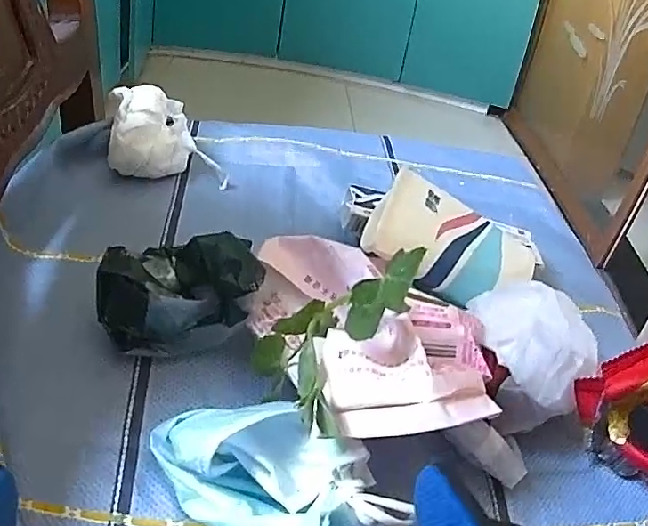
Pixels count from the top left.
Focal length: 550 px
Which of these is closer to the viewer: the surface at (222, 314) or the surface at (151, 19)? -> The surface at (222, 314)
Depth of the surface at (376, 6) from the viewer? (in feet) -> ~5.5ft
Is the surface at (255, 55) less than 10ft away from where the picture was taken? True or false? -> True
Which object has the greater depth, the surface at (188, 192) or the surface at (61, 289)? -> The surface at (188, 192)
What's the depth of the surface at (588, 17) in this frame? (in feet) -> ~4.5ft
